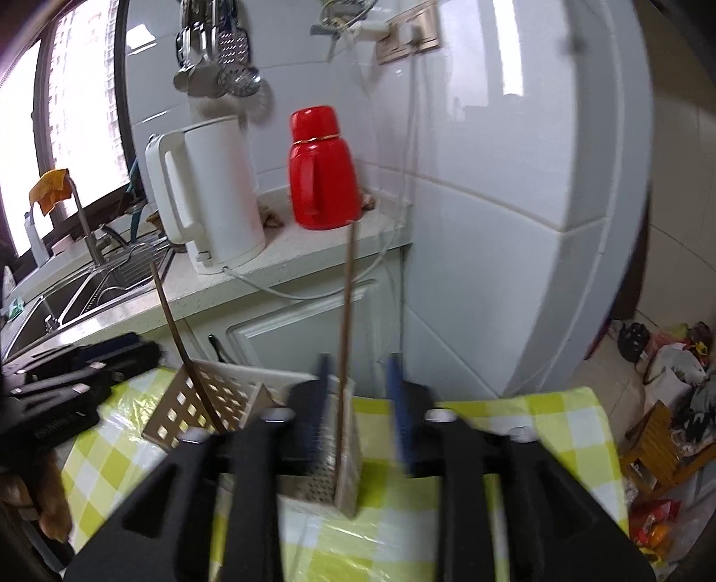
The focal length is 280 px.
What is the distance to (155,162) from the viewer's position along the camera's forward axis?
25.3cm

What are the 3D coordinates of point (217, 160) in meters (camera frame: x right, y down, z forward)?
(-0.210, -0.200, 0.334)

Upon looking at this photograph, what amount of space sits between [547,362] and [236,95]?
0.88 meters

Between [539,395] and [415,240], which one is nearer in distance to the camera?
[539,395]

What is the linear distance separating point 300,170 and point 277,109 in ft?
1.09

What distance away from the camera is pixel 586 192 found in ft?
0.71

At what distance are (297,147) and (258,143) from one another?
27.5 centimetres

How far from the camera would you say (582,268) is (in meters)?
0.30

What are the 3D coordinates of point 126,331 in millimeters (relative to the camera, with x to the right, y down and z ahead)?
(-401, 60, 346)

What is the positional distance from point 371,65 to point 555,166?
413 millimetres

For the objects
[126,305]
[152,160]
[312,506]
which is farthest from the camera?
[126,305]

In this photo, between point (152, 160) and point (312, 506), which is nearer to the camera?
point (312, 506)

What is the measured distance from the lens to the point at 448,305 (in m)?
0.47

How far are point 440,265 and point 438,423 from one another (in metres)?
0.41

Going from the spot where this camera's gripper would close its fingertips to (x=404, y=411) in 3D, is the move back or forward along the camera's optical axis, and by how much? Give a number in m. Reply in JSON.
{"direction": "back", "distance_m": 0.046}

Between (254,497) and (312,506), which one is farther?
(312,506)

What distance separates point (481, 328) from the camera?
40.6cm

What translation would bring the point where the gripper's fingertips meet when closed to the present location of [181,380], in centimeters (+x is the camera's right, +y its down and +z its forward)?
(-14.5, 3.2, 5.3)

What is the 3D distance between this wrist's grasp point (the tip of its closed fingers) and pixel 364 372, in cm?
59.7

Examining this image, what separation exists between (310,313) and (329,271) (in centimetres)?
9.9

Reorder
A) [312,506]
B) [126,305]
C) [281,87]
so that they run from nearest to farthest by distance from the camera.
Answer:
[312,506], [126,305], [281,87]

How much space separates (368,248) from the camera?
19.05 inches

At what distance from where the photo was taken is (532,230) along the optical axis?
26.4 cm

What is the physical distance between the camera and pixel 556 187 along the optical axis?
213 mm

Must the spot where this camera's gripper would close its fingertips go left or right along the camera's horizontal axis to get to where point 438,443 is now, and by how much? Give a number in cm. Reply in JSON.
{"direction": "right", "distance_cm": 2.2}

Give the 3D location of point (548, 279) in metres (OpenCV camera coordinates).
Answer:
(0.217, -0.019, 0.263)

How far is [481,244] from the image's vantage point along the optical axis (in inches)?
13.84
